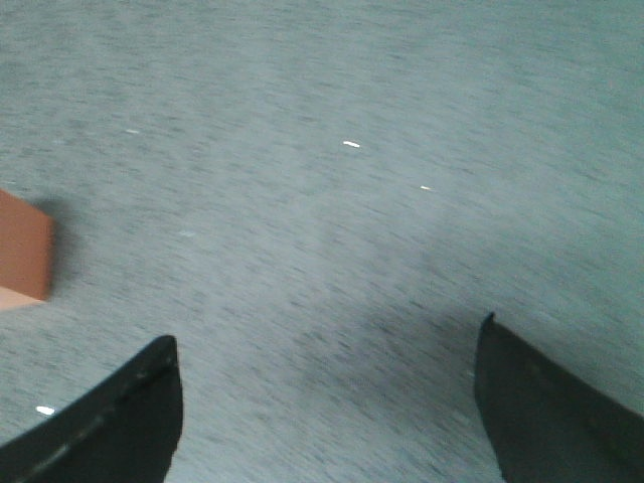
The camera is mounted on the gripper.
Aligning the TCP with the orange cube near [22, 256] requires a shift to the left.
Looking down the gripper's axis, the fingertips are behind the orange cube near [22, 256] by 18 cm.
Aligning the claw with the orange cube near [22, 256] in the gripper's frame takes 19 cm left and 5 cm down.
